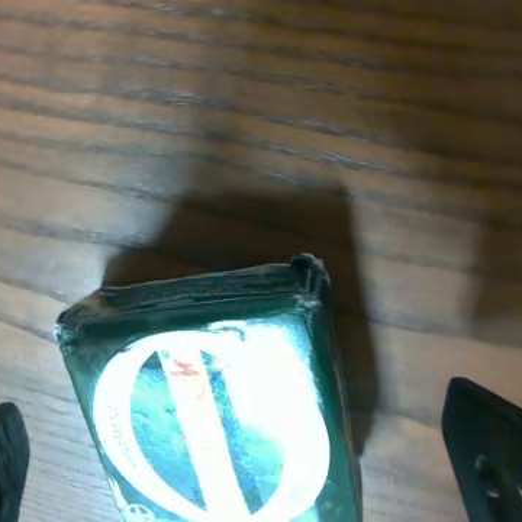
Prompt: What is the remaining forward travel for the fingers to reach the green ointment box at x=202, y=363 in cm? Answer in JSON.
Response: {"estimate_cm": 0.8}

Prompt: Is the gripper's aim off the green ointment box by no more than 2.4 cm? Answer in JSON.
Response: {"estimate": true}

